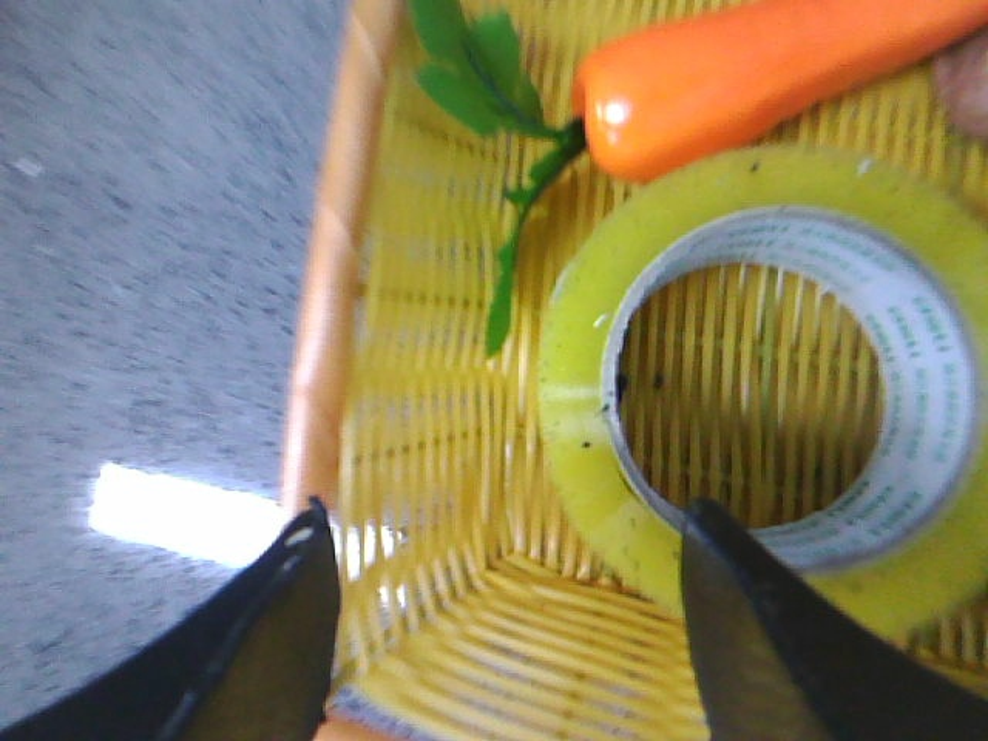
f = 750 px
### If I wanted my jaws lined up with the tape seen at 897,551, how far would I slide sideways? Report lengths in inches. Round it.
right 4

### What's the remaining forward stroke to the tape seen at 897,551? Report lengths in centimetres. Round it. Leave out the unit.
5

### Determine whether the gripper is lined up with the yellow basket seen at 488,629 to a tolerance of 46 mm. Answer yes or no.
No.

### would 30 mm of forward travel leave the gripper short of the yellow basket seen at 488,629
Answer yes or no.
Yes.

